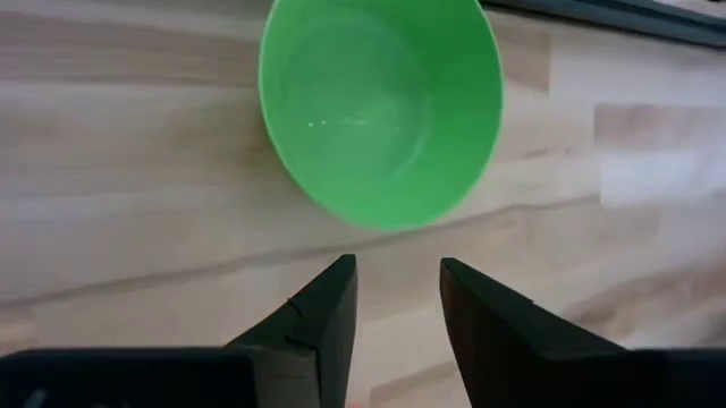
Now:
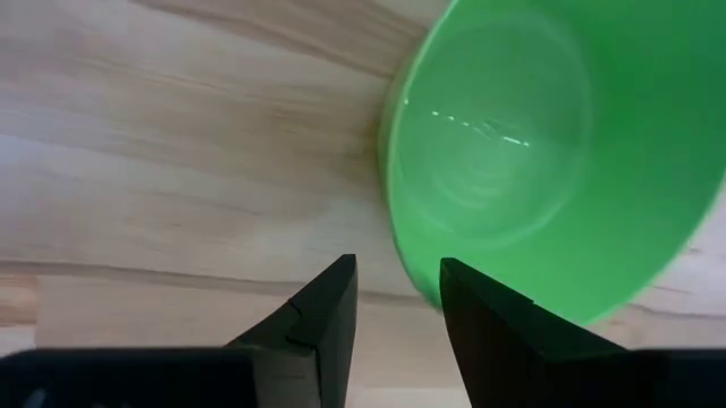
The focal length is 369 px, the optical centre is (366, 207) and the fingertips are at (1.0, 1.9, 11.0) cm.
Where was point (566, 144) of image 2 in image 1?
[407, 97]
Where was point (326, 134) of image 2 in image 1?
[226, 138]
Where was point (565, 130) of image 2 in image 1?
[402, 88]
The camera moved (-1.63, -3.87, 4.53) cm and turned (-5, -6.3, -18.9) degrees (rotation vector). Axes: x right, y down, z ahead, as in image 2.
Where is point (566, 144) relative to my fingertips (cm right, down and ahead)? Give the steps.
Match in image 1: (407, 97)
Lens distortion: small
Corrected for the turn = (407, 97) rotated by (5, 6.3, 18.9) degrees = (491, 86)
Shift in x = 491 - 566 = -75 px
Pixels from centre = 491 - 366 = 125 px
Depth = (focal length · move right - pixels from centre · move ahead) / shift = (369 · (-1.63) - 125 · 4.53) / (-75) = (-601.47 - 566.25) / (-75) = -1167.72 / (-75) = 15.6 cm
Right of the camera = (x - centre x) · depth / focal length = (566 - 366) · 15.6 / 369 = 8.5 cm
Down from the camera = (y - centre y) · depth / focal length = (144 - 207) · 15.6 / 369 = -2.7 cm
Offset = (right, down, depth) - fingertips = (8.5, -2.7, 15.6) - (1.0, 1.9, 11.0) = (7.5, -4.6, 4.6) cm
Would closing now pinch that exact spot? no
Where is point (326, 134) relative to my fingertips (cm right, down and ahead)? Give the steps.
Match in image 1: (226, 138)
Lens distortion: small
Corrected for the turn = (226, 138) rotated by (5, 6.3, 18.9) degrees = (302, 72)
Shift in y = 72 - 134 = -62 px
Pixels from centre = 72 - 207 = -135 px
Depth = (focal length · move down - pixels from centre · move ahead) / shift = (369 · (-3.87) - (-135) · 4.53) / (-62) = (-1428.03 - (-611.55)) / (-62) = -816.48 / (-62) = 13.2 cm
Right of the camera = (x - centre x) · depth / focal length = (326 - 366) · 13.2 / 369 = -1.4 cm
Down from the camera = (y - centre y) · depth / focal length = (134 - 207) · 13.2 / 369 = -2.6 cm
Offset = (right, down, depth) - fingertips = (-1.4, -2.6, 13.2) - (1.0, 1.9, 11.0) = (-2.4, -4.5, 2.2) cm
Would closing now pinch that exact spot? no
